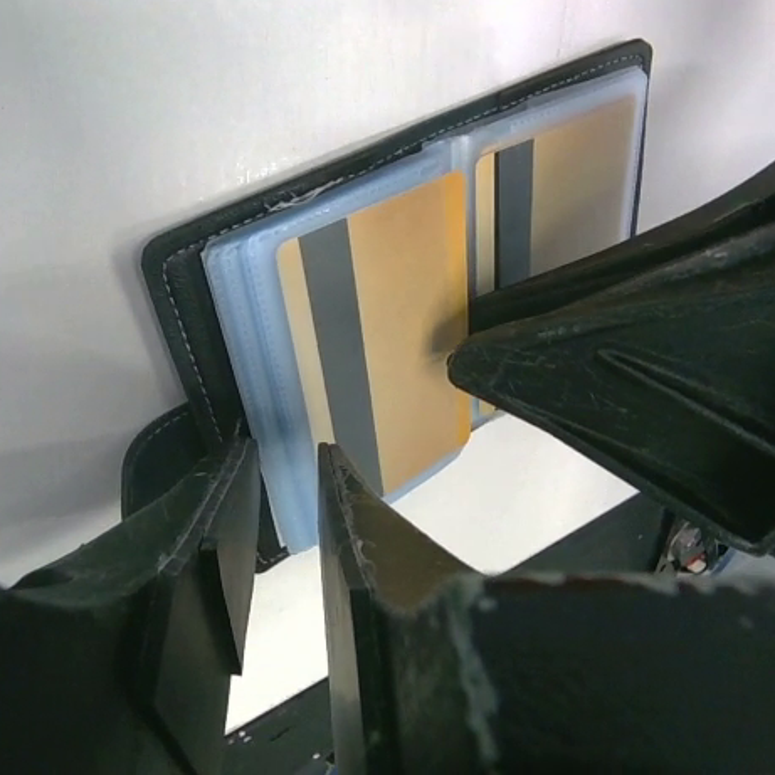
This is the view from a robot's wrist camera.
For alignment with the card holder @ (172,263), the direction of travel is left.
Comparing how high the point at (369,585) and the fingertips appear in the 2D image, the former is lower.
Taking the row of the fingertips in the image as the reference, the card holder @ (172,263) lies above it.
